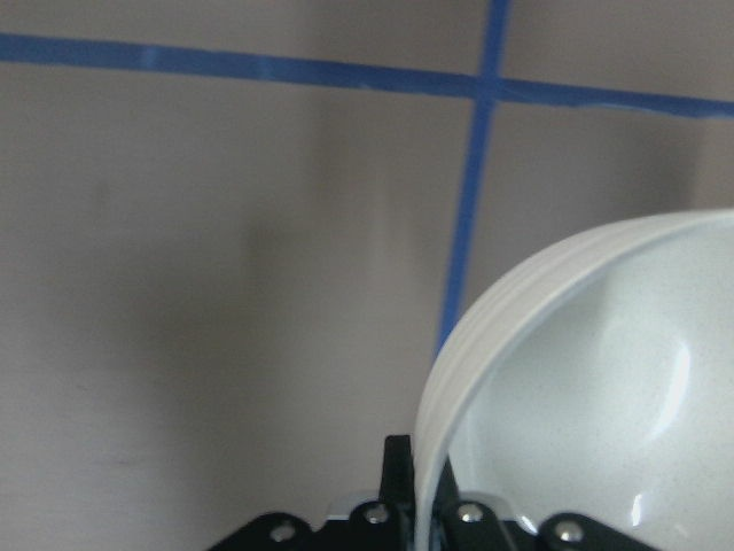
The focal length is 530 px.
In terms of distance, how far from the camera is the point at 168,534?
0.25 meters

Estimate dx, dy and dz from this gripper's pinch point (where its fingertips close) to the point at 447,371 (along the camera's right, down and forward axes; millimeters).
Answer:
(9, -32, -15)

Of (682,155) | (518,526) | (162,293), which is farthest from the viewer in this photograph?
(682,155)

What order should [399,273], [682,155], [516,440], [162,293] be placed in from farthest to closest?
[682,155] → [399,273] → [162,293] → [516,440]

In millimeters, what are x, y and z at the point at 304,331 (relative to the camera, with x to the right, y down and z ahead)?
(-30, 25, 245)

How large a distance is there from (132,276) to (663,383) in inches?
8.31

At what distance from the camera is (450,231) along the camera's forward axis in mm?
250

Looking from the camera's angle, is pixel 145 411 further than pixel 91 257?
Yes

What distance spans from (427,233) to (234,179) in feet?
0.29

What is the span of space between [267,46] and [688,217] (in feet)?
0.53

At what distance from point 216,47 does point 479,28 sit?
0.11 metres

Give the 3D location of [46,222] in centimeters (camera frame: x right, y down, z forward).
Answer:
(-12.6, -2.2, 20.7)

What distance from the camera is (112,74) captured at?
0.20m

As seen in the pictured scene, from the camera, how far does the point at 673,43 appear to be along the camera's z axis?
0.26 m

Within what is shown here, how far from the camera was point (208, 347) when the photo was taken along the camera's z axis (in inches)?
9.28

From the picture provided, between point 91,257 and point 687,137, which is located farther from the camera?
point 687,137

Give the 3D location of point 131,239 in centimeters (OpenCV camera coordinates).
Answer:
(-9.7, -1.6, 21.6)

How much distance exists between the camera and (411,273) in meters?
0.25

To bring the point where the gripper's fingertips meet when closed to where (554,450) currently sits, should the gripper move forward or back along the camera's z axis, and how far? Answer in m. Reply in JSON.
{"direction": "forward", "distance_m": 0.035}

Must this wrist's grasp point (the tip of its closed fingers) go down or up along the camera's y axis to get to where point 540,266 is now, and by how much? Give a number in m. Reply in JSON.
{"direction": "up", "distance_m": 0.060}

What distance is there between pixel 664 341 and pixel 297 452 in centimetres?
17.0

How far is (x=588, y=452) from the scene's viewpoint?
7.62 inches

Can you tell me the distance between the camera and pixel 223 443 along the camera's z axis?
250mm

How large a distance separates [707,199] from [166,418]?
292mm

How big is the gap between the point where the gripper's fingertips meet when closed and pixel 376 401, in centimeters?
10.5

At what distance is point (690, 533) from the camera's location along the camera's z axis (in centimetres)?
18.5

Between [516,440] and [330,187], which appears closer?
[516,440]
